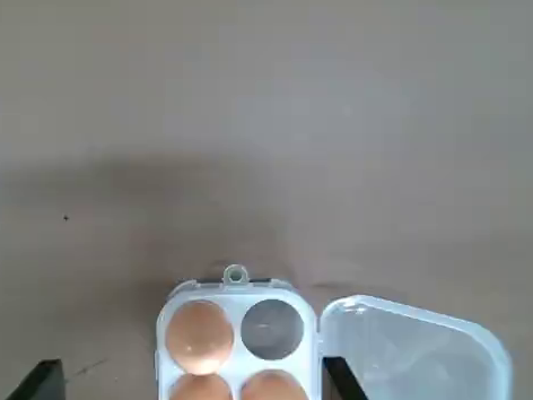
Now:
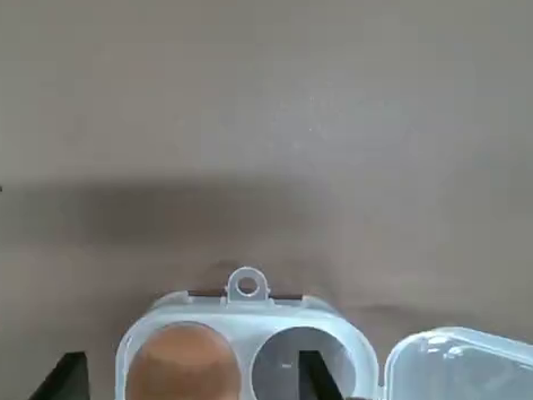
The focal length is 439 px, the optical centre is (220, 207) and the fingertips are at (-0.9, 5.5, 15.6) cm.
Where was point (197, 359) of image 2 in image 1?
[206, 323]
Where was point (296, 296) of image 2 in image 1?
[266, 279]
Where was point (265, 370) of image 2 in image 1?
[249, 327]
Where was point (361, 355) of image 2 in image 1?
[307, 316]
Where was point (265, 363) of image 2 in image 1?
[248, 323]
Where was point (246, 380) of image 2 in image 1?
[237, 334]
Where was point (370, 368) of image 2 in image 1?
[312, 322]
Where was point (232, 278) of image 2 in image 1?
[225, 271]
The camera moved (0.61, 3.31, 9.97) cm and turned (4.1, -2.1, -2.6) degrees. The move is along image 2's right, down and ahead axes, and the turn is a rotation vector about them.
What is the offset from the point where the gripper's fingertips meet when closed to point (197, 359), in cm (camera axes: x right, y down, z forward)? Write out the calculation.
In image 1: (206, 323)
Lens distortion: small
With the camera's turn undone = (206, 323) rotated by (-4.1, 2.1, 2.6) degrees = (216, 357)
Disparity in x = 216 − 197 = 19 px
Pixels from centre = 216 − 220 = -4 px
Depth = (focal length × move right − pixels from centre × move ahead) ÷ disparity = (439 × 0.61 − (-4) × 9.97) ÷ 19 = (267.79 − (-39.88)) ÷ 19 = 307.67 ÷ 19 = 16.2 cm
Right of the camera = (x − centre x) × depth ÷ focal length = (197 − 220) × 16.2 ÷ 439 = -0.8 cm
Down from the camera = (y − centre y) × depth ÷ focal length = (359 − 207) × 16.2 ÷ 439 = 5.6 cm
Offset = (right, down, depth) − fingertips = (-0.8, 5.6, 16.2) − (-0.9, 5.5, 15.6) = (0.1, 0.1, 0.6) cm
Between the fingers? maybe
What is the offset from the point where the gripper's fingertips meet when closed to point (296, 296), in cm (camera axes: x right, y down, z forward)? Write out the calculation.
In image 1: (266, 279)
Lens distortion: small
With the camera's turn undone = (266, 279) rotated by (-4.1, 2.1, 2.6) degrees = (279, 315)
Disparity in y = 315 − 296 = 19 px
Pixels from centre = 315 − 207 = 108 px
Depth = (focal length × move down − pixels from centre × move ahead) ÷ disparity = (439 × 3.31 − 108 × 9.97) ÷ 19 = (1453.09 − 1076.76) ÷ 19 = 376.33 ÷ 19 = 19.8 cm
Right of the camera = (x − centre x) × depth ÷ focal length = (296 − 220) × 19.8 ÷ 439 = 3.4 cm
Down from the camera = (y − centre y) × depth ÷ focal length = (296 − 207) × 19.8 ÷ 439 = 4.0 cm
Offset = (right, down, depth) − fingertips = (3.4, 4.0, 19.8) − (-0.9, 5.5, 15.6) = (4.3, -1.5, 4.2) cm
Between the fingers? no
